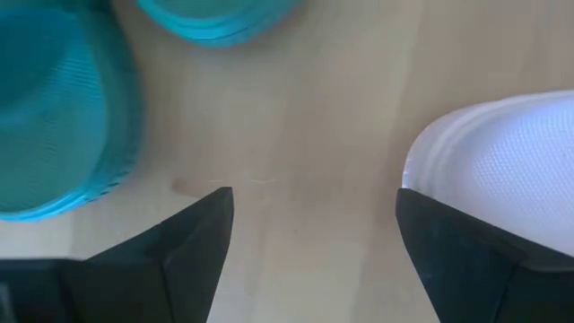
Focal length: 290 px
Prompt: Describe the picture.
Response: Two teal items and a white one with rounded ends lie partly in view on a light tan surface, with two black gripper fingers reaching in from below.

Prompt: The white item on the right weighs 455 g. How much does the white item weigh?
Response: The white item weighs 455 g.

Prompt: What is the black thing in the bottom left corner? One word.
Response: Gripper

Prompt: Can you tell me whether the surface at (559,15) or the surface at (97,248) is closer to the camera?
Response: surface at (559,15)

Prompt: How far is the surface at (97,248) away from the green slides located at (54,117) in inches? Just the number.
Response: 2.8

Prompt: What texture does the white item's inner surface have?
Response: Fine, dotted texture

